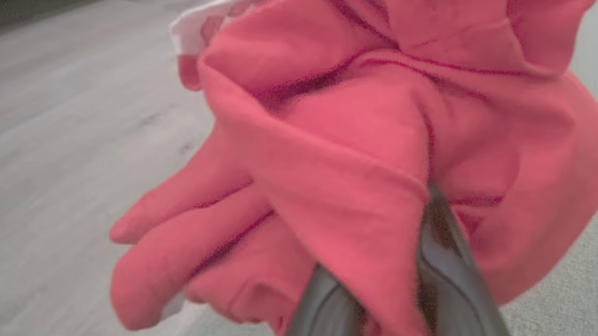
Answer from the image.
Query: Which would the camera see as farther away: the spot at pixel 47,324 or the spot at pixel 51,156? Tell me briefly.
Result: The spot at pixel 51,156 is further away.
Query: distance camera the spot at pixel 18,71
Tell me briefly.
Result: Close to 1.46 m.
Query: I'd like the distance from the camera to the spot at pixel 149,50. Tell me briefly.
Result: That's 1.55 m.
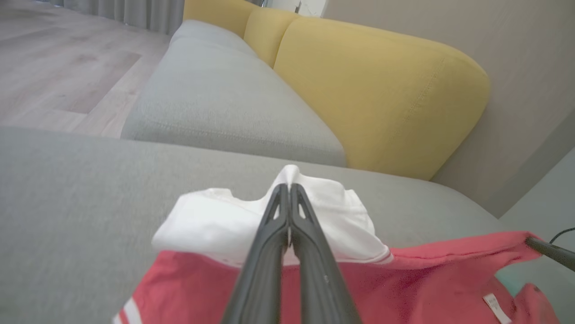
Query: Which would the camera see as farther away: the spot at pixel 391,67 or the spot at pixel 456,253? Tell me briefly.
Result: The spot at pixel 391,67 is further away.
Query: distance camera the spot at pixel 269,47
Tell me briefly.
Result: Close to 1.52 m.
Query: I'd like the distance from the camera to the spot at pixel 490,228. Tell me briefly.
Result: That's 0.44 m.
